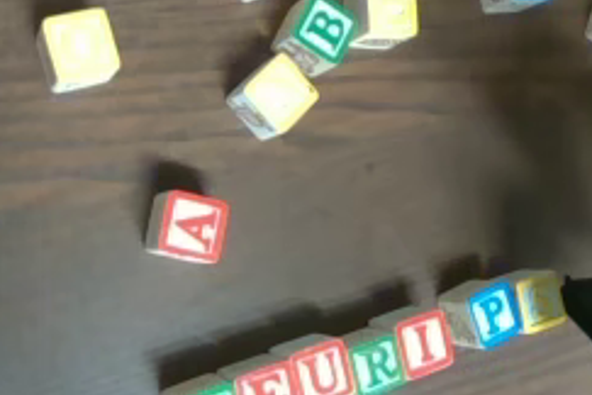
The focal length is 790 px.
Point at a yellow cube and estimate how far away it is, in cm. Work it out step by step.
Location: (76, 45)
Endpoints: (69, 12), (87, 85)
Apparent size = sqrt((87 - 69)**2 + (85 - 12)**2) = 75 px
Physical size ~ 3.4 cm
Distance = focal length * physical size / apparent size = 790 * 3.4 / 75 = 35.8 cm
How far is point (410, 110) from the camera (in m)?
0.462
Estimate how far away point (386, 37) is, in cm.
42.6
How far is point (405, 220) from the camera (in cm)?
45.5
